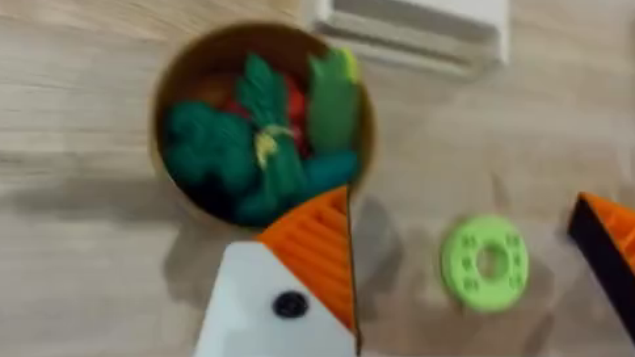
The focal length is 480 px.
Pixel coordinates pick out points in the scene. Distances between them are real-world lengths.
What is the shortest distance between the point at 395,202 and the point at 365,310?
0.098 m

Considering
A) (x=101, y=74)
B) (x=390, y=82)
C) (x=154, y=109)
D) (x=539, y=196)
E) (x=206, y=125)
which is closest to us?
(x=154, y=109)

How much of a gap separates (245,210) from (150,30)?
0.549 feet

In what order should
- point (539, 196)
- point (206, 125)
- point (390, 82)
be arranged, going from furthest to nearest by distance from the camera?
point (539, 196) > point (390, 82) > point (206, 125)

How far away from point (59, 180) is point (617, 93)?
57.6 cm

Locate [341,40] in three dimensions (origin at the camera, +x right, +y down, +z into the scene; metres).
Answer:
(0.022, -0.120, 0.416)

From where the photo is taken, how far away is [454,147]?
1.488 feet

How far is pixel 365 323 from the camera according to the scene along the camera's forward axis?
15.68 inches

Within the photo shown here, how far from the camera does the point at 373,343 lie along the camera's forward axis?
398 mm

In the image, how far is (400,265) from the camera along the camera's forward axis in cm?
41.6

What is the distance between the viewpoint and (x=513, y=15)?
504mm

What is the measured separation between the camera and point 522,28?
0.506 meters

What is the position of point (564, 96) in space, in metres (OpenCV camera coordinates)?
(0.274, -0.091, 0.513)

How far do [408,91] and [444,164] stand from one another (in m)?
0.077

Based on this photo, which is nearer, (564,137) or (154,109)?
(154,109)

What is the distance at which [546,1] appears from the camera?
20.61 inches

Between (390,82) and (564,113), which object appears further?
(564,113)

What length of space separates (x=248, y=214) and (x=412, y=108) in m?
0.210

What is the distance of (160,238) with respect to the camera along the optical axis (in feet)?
1.166

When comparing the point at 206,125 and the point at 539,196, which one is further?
the point at 539,196

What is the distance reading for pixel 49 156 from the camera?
0.340 meters

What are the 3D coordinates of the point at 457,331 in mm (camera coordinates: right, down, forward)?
(128, 140, 425)

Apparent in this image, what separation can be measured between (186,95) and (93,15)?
0.351 feet
